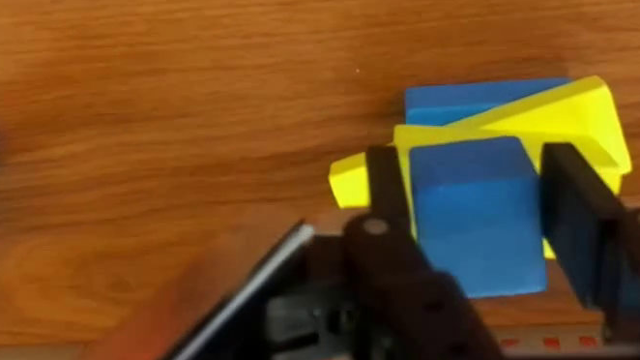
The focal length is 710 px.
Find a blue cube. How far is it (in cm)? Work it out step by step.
Location: (473, 177)
Edges: (470, 140), (487, 296)
Span in pixels = √((487 − 470)² + (296 − 140)²) = 157 px
Actual span ≈ 4.1 cm
Depth = focal length × actual span / span in pixels = 710 × 4.1 / 157 = 18.5 cm
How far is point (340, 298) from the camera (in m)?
0.118
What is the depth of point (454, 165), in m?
0.180
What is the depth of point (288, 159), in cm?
28.3
